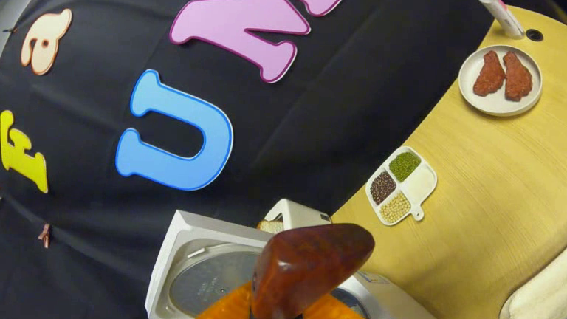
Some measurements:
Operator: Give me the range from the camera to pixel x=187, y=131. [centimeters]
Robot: about 53.9 cm
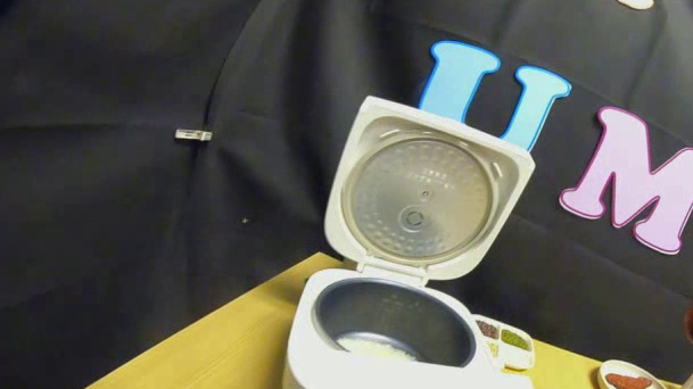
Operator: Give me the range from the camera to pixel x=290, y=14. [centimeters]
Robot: about 84.1 cm
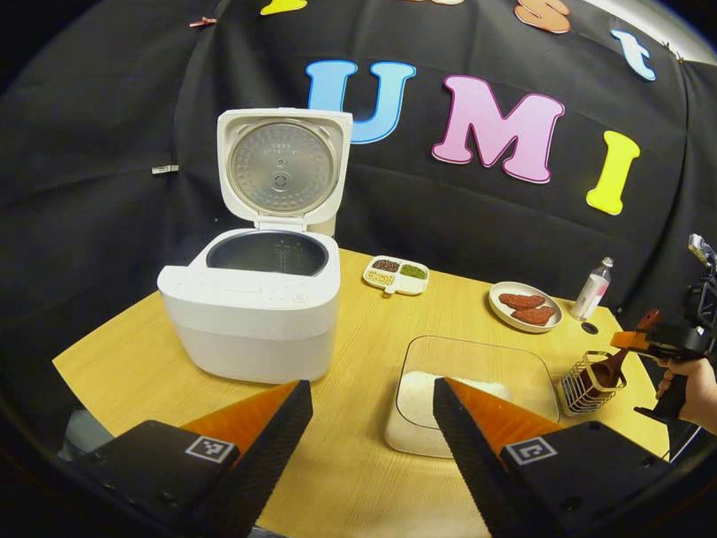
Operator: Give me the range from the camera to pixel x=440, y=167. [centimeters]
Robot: about 69.3 cm
